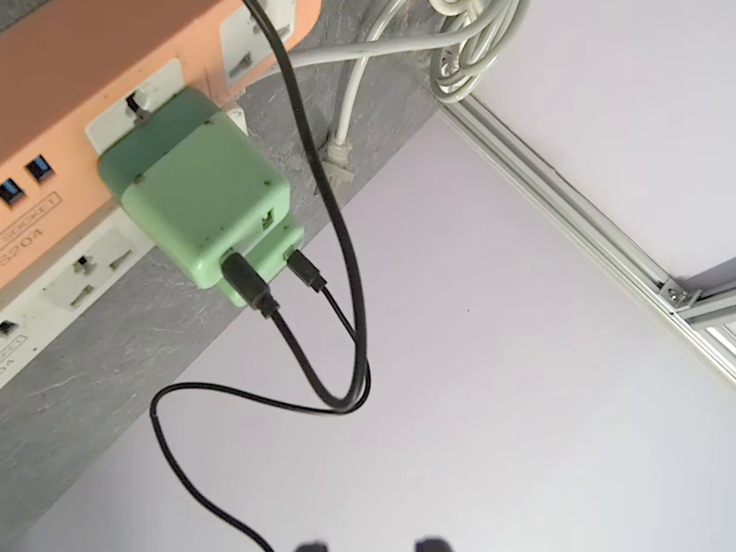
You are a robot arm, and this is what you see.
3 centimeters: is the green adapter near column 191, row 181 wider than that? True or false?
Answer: true
